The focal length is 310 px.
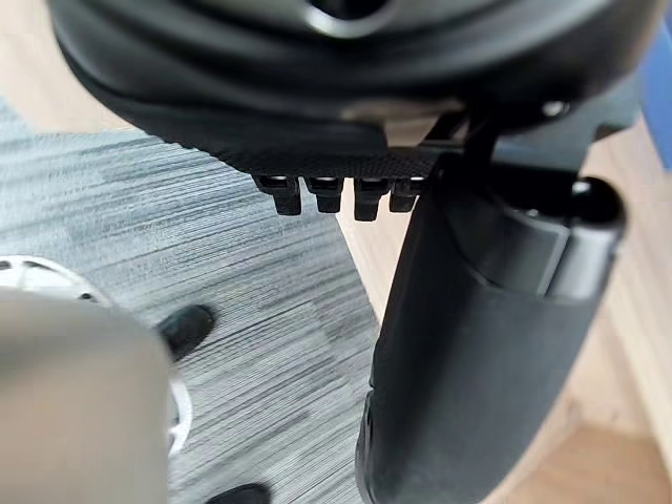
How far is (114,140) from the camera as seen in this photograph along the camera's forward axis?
0.531 meters

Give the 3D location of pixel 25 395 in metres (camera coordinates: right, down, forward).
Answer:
(-0.149, 0.059, 0.140)

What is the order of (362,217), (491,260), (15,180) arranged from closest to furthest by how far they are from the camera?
(491,260), (362,217), (15,180)

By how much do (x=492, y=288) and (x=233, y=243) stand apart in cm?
58.9

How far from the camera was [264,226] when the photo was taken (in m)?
0.605

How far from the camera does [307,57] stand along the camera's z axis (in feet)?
0.124

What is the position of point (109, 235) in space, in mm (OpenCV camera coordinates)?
(-393, -50, 512)

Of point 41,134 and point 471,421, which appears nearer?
point 471,421

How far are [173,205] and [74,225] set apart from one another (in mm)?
147

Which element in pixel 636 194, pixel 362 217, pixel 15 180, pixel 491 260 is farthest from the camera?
pixel 15 180

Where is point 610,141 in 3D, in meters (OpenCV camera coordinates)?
(0.208, -0.100, 0.248)

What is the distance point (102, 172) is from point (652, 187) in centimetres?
71.9

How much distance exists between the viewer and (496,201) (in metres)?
0.041

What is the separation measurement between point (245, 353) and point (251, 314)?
0.232ft

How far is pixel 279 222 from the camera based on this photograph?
618 mm

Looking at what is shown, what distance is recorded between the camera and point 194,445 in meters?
0.528

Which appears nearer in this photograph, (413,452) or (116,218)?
(413,452)

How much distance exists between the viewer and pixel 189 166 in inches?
22.38

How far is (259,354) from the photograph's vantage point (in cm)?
57.9

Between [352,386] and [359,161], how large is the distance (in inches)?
24.88

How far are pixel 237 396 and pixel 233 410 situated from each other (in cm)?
2.4

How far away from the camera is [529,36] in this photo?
0.035 metres

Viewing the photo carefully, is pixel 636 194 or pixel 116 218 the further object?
pixel 116 218
